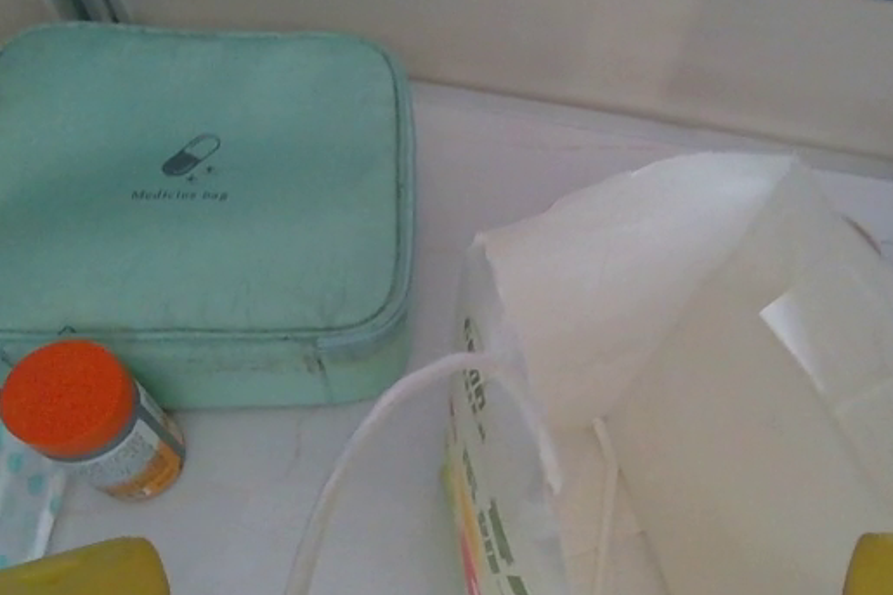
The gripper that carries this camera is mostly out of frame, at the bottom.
Estimate how far the orange-capped bottle sits to the left or right of the gripper tips. 7.5 in to the left
How far does the hand need to go straight ahead to be even with the orange-capped bottle? 7.2 in
